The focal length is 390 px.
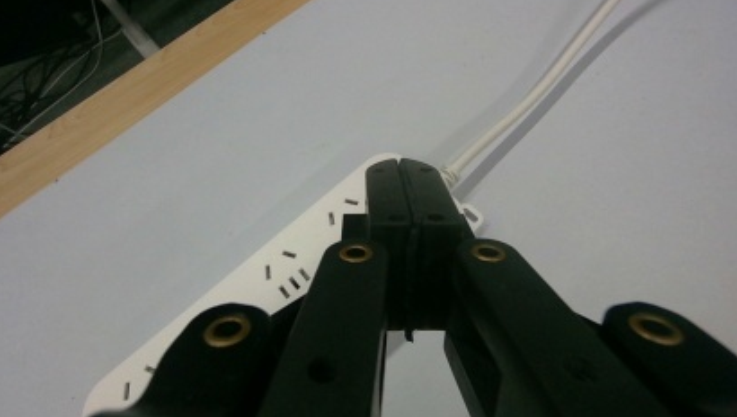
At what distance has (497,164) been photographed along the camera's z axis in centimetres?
24.3

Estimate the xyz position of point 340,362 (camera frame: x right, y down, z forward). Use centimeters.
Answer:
(-0.4, 2.1, 5.3)

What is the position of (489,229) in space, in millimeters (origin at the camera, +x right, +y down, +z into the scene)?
(70, 12, 224)

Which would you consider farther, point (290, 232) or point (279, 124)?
point (279, 124)

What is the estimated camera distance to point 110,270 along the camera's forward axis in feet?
0.855

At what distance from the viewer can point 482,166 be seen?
9.61 inches

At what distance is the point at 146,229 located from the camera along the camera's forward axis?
27.1cm

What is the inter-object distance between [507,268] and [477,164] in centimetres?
18.3

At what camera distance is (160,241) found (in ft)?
0.867

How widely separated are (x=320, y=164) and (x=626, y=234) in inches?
7.38

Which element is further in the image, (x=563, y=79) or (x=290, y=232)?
(x=563, y=79)

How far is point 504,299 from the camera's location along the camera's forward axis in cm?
6.4

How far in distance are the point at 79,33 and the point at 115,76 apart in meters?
0.222

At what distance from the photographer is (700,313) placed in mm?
184

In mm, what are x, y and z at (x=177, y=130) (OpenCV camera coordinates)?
(-153, -63, 312)

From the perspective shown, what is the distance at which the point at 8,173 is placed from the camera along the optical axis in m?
0.358

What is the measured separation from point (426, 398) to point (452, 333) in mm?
123

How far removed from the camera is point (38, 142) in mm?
370

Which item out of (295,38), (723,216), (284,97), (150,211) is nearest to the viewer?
(723,216)

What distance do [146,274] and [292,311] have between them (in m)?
0.223

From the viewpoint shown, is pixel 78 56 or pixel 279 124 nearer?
pixel 279 124

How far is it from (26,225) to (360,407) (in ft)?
1.173

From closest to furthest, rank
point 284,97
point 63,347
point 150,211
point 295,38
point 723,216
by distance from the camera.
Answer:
point 723,216
point 63,347
point 150,211
point 284,97
point 295,38
